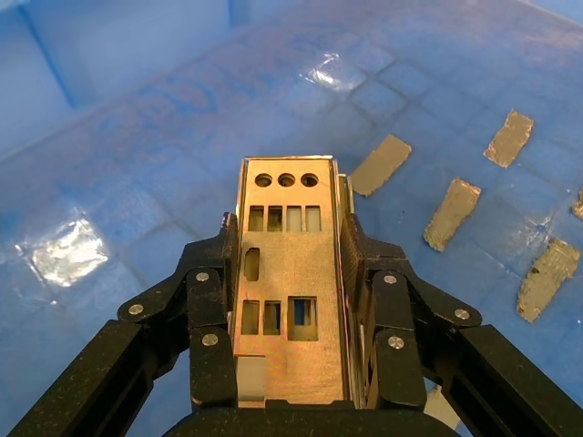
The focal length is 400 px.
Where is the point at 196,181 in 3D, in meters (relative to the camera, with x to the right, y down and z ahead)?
(-0.052, -0.020, 0.212)

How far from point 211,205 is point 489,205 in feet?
0.47

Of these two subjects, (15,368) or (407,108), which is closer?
(15,368)

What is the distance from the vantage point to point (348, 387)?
5.09 inches

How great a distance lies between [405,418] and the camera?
2.74 inches

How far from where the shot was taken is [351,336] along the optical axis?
0.457 ft

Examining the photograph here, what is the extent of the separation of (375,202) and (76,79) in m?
0.18

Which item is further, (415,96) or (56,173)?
(415,96)

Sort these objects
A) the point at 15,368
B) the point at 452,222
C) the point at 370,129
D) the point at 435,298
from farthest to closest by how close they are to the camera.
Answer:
the point at 370,129 > the point at 452,222 > the point at 15,368 > the point at 435,298

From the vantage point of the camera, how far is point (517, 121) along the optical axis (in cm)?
24.7

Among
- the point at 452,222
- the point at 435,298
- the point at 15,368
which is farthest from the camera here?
the point at 452,222

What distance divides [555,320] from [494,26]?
0.23 m

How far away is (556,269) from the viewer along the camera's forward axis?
7.49 inches

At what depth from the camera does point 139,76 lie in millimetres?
252

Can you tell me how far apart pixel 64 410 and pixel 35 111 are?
7.96 inches

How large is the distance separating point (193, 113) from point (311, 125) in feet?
0.24

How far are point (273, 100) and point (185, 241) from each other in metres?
0.11

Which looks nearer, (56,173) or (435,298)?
(435,298)

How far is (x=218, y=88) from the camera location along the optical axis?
0.836ft

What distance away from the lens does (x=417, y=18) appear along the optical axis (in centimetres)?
30.9

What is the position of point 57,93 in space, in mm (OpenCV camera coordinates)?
(-134, -72, 221)

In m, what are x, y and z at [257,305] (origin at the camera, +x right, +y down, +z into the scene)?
(-0.013, 0.033, 0.149)

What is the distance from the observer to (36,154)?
220mm
